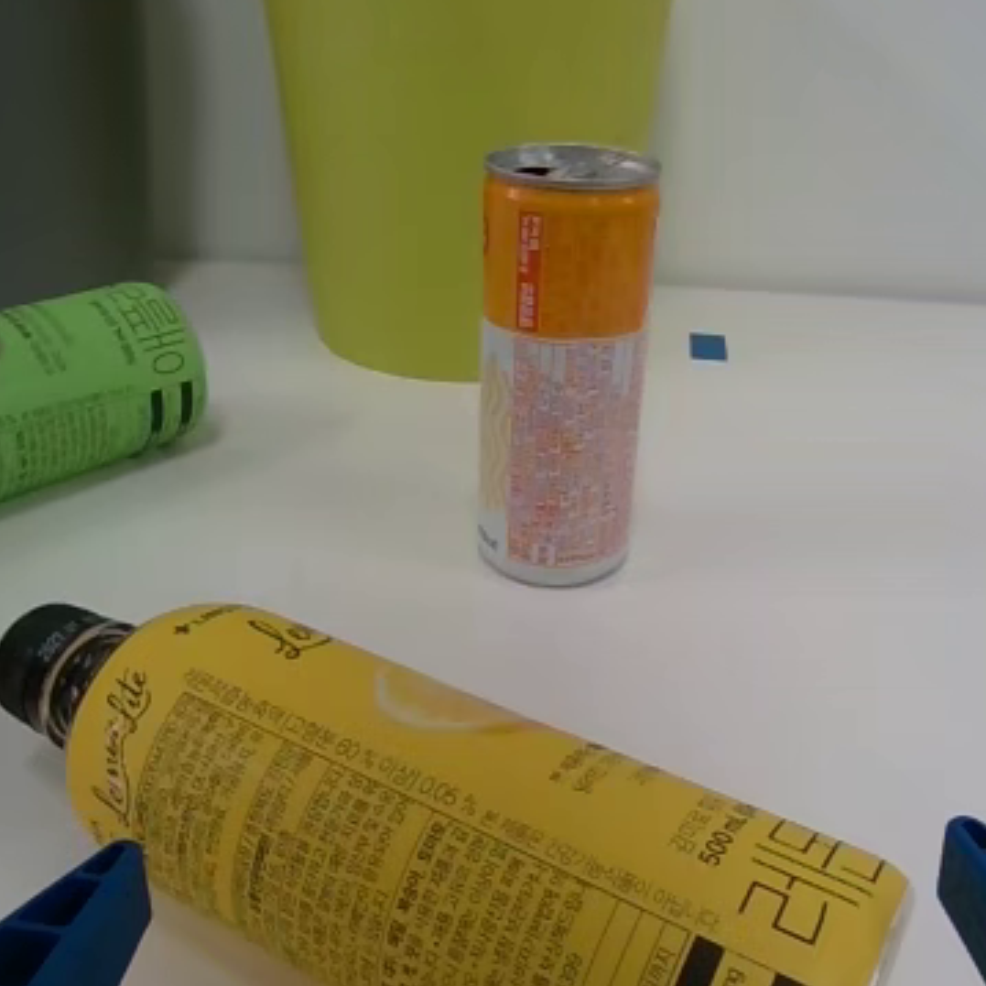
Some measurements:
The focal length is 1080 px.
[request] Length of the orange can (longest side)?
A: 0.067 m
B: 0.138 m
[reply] B
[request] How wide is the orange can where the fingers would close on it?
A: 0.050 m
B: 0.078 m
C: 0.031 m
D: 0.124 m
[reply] A
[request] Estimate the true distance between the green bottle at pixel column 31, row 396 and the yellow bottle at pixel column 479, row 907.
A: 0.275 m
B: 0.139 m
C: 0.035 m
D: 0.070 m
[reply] A
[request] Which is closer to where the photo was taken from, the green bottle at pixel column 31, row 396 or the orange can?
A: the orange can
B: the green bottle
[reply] A
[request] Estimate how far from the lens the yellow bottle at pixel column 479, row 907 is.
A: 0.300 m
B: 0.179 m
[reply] B
